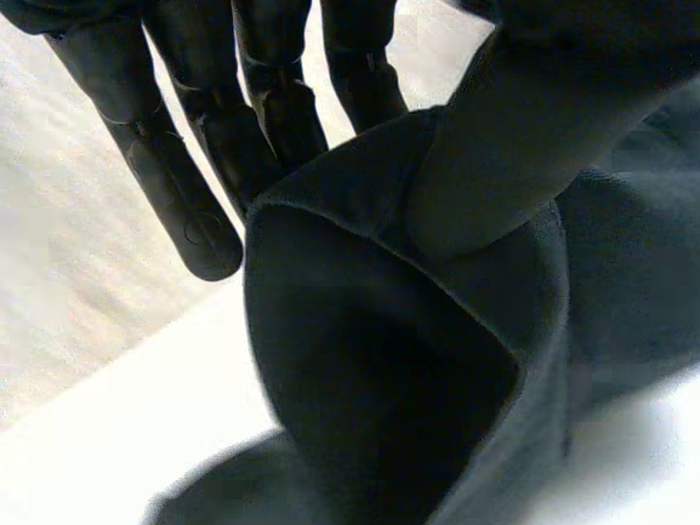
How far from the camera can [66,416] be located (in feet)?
2.027

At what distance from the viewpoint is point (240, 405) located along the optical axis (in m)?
0.448

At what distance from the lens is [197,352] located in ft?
2.025

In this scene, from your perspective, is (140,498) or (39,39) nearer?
(140,498)

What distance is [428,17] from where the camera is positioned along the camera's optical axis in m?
1.105

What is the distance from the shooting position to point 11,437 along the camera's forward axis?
63.1cm

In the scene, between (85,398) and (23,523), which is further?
(85,398)

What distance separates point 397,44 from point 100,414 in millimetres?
913

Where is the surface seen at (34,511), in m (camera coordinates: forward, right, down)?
(0.432, -0.295, 0.233)

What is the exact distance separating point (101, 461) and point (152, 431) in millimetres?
56

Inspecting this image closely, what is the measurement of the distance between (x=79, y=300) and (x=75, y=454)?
256mm

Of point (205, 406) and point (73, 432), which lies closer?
point (205, 406)

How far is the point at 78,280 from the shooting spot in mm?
679

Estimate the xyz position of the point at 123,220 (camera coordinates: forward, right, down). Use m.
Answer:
(0.714, -0.344, -0.064)

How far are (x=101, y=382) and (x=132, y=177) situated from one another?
310 millimetres

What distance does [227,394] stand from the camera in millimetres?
478

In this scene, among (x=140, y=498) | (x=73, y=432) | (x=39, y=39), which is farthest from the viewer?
(x=39, y=39)

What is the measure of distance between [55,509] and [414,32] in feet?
3.524

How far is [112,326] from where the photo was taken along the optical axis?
2.324 feet

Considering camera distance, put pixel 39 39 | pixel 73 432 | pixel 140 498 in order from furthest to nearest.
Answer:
1. pixel 39 39
2. pixel 73 432
3. pixel 140 498

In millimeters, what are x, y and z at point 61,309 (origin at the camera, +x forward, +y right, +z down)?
(667, -413, 68)

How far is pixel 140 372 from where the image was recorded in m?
0.641

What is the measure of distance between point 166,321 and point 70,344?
139 mm
